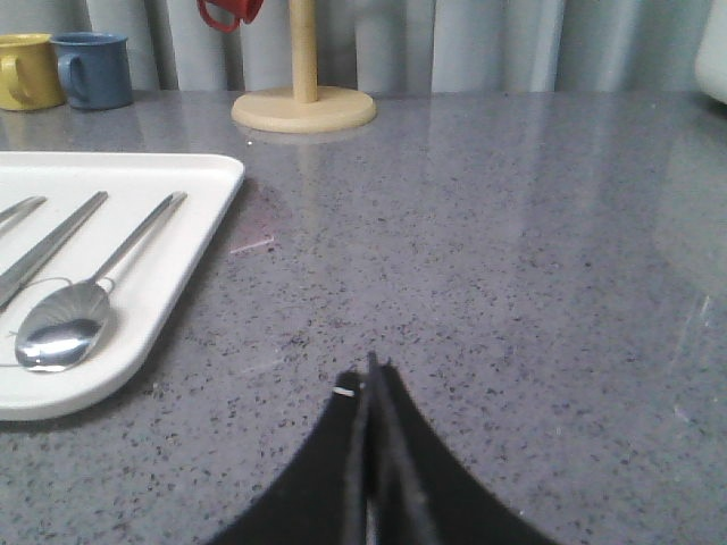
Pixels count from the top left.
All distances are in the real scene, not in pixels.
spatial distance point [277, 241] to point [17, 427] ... 0.165 m
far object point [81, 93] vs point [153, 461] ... point [81, 93]
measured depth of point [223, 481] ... 0.187 m
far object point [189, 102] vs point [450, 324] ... point [189, 102]
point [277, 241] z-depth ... 0.335 m
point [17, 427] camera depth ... 0.208 m
